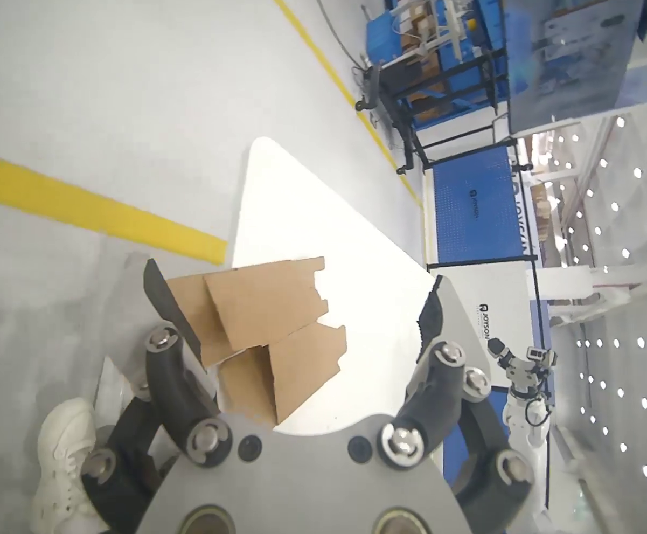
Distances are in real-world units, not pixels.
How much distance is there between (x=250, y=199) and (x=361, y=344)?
313mm

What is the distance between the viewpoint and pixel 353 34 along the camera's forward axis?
85.99 inches

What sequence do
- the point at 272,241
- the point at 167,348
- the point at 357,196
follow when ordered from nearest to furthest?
the point at 167,348
the point at 272,241
the point at 357,196

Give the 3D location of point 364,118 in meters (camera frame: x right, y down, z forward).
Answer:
(0.358, -1.276, 2.214)

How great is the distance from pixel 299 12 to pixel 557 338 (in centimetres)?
715.1

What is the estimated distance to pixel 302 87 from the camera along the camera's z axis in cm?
146.2

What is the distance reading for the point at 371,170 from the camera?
2.24 meters

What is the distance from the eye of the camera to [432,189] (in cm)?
383.9

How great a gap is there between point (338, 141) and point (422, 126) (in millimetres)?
1956

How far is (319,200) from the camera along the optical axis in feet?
1.18

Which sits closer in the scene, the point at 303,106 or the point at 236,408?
the point at 236,408

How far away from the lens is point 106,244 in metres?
0.62

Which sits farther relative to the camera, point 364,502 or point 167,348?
point 167,348

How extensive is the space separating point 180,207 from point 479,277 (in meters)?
3.40

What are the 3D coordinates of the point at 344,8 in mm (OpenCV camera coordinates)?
(188, -2218, 2103)

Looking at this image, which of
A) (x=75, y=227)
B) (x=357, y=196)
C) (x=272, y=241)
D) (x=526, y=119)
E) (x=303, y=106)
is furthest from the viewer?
(x=526, y=119)

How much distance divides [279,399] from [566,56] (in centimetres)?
292.2

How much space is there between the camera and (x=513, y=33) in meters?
1.64

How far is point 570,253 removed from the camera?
4415 mm

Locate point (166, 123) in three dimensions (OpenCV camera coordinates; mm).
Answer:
(-511, -470, 787)

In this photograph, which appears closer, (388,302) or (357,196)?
(388,302)

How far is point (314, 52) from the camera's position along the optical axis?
1.62 metres

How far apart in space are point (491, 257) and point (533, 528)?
3.10m
